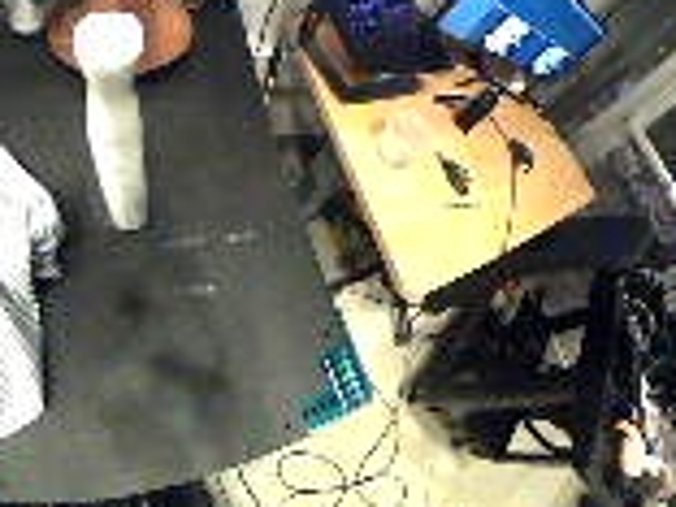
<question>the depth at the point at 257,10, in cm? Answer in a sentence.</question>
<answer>Along the camera's viewing axis, the point at 257,10 is 71.4 cm out.</answer>
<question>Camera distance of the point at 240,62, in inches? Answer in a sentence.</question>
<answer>The camera sees the point at 240,62 at a depth of 21.8 in.</answer>
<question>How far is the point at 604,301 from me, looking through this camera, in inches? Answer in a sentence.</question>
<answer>The point at 604,301 sits 30.8 in from the camera.</answer>
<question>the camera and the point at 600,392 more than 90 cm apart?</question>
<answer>Nope.</answer>
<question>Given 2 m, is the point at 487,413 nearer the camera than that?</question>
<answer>Yep.</answer>
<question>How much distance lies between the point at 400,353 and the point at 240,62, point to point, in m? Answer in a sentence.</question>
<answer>The direct distance between the point at 400,353 and the point at 240,62 works out to 1.255 m.</answer>
